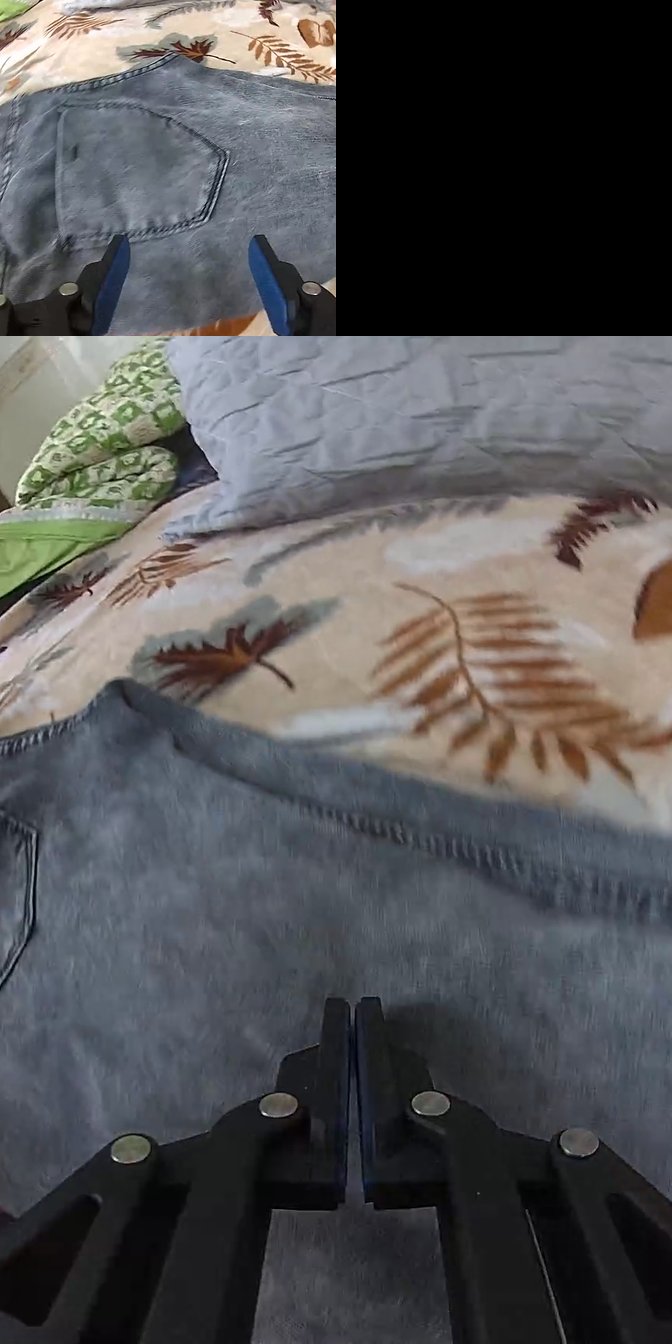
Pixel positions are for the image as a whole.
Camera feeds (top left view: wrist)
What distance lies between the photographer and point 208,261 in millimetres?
155

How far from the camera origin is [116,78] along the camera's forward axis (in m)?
0.221

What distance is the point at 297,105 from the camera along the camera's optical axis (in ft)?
0.771

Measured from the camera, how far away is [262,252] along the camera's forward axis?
94 millimetres

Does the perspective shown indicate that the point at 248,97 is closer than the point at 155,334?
No

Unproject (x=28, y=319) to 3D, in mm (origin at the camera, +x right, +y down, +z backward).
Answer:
(-48, 50, -64)

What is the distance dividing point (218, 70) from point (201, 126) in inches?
3.55

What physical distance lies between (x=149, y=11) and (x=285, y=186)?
1.245ft

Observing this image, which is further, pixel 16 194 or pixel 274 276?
pixel 16 194

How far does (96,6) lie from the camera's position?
0.400 metres

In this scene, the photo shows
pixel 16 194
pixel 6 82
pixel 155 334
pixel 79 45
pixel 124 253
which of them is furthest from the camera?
pixel 79 45

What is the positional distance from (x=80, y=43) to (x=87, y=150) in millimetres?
231

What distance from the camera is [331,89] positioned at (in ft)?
0.820

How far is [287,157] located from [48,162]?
0.635ft

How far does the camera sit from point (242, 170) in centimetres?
19.0

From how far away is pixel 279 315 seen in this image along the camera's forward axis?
6.7 centimetres

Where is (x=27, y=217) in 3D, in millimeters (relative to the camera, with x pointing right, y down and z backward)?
(-106, 36, -165)

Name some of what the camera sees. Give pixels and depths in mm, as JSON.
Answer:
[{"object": "leaf-print blanket", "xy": [230, 28], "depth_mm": 354}]
